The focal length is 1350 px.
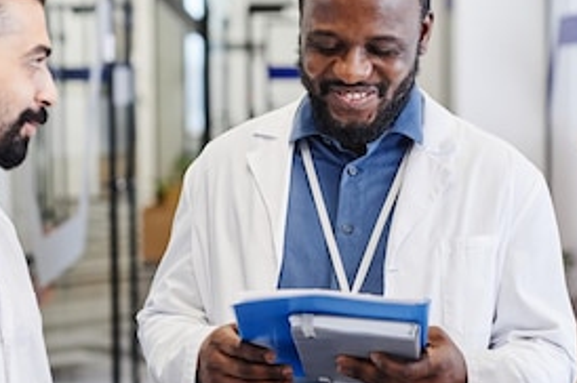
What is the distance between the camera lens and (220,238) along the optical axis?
203 centimetres

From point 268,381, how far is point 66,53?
4.37 m

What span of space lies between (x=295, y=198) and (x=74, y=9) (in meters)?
4.28

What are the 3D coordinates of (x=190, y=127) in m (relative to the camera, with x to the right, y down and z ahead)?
(-0.98, -0.64, 13.64)

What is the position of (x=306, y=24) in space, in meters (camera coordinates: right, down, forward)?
(0.03, -0.24, 1.96)

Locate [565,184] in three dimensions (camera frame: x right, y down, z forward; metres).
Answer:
(1.53, -0.04, 7.47)

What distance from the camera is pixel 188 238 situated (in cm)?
211

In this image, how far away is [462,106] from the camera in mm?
7917

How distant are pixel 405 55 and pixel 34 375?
68 centimetres

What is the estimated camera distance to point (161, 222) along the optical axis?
1291 centimetres

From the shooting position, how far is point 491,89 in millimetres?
7901

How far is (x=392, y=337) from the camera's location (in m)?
1.66

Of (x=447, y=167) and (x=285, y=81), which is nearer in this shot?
(x=447, y=167)

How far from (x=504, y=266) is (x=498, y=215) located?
7 centimetres

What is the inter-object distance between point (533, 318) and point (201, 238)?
519 mm

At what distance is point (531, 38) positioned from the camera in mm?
7897

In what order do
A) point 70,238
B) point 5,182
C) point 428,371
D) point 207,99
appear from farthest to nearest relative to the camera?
point 207,99, point 70,238, point 5,182, point 428,371

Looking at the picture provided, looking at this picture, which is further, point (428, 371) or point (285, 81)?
point (285, 81)

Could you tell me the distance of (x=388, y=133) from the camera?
6.57ft

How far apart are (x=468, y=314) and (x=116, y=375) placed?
218 inches

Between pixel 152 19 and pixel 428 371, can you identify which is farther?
pixel 152 19

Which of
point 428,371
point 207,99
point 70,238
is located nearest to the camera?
point 428,371

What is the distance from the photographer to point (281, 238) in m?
1.99
